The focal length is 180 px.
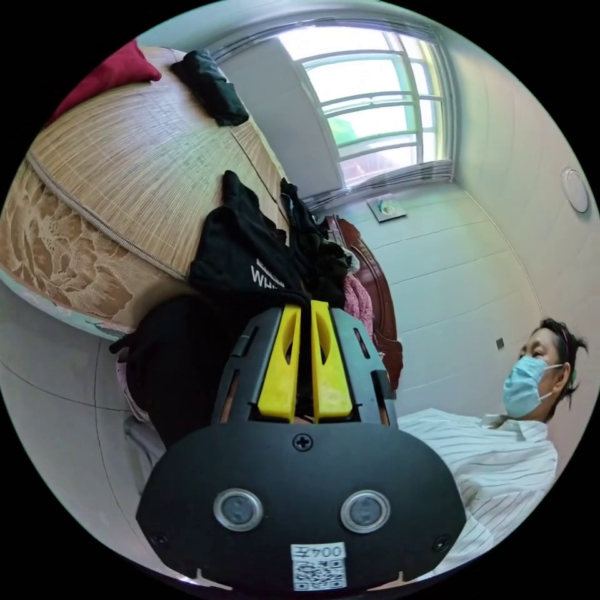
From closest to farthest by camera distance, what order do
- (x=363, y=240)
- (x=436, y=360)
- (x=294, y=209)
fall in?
(x=294, y=209)
(x=436, y=360)
(x=363, y=240)

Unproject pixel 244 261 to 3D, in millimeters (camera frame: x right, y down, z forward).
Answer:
(-194, -144, 535)

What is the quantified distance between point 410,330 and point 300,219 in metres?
1.911

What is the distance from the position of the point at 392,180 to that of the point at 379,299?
2.583 m

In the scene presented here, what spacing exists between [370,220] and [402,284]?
54.89 inches

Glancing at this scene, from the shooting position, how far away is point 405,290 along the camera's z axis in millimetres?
2262

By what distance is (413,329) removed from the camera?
2.053 meters

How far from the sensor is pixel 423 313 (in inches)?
81.33

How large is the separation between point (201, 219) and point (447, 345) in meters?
2.665

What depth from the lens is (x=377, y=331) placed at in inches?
80.75

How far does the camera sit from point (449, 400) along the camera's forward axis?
61.02 inches

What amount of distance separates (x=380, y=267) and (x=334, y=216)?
4.508 feet

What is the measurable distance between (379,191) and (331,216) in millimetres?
1220

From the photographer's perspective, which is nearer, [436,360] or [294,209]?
[294,209]

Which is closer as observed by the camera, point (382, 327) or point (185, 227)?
point (185, 227)

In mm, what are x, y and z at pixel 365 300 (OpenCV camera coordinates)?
(572, -59, 1609)

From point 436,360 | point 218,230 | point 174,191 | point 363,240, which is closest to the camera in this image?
point 174,191

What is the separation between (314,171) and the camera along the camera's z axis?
2.649 meters

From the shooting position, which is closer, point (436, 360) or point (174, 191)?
point (174, 191)

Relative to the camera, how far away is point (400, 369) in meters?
1.809

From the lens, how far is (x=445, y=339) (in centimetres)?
184.0

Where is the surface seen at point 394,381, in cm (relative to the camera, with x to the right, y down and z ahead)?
(102.9, 85.9, 175.5)

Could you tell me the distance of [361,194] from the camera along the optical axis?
3069mm
